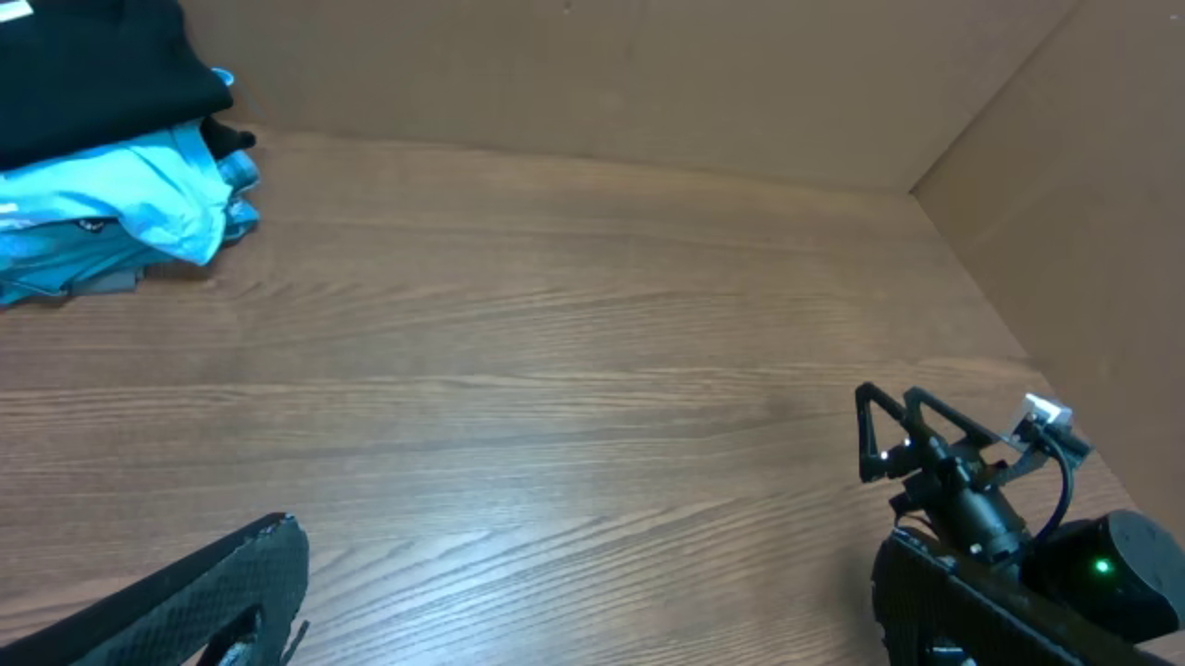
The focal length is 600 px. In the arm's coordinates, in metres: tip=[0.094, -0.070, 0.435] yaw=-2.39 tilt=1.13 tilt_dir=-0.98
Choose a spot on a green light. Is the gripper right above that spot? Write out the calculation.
Green light: pixel (1102, 567)
Spot straight below the gripper: below the picture
Offset right in the picture: about 0.400 m
Offset up in the picture: about 0.084 m
Picture right, in the arm's axes = (cos(yaw), sin(yaw)) = (cos(-2.39), sin(-2.39)) = (-0.731, -0.683)
Picture up, in the arm's axes = (-sin(yaw), cos(yaw)) = (0.683, -0.731)
Move = offset right * picture right + offset up * picture up = 0.400 * (-0.731, -0.683) + 0.084 * (0.683, -0.731) = (-0.235, -0.335) m
Goal = tip + move = (0.094, -0.070) + (-0.235, -0.335) = (-0.141, -0.405) m
Distance to move = sqrt((-0.235)^2 + (-0.335)^2) = 0.409 m
Lined up (within 0.02 m)? 0.409 >= 0.02, so no
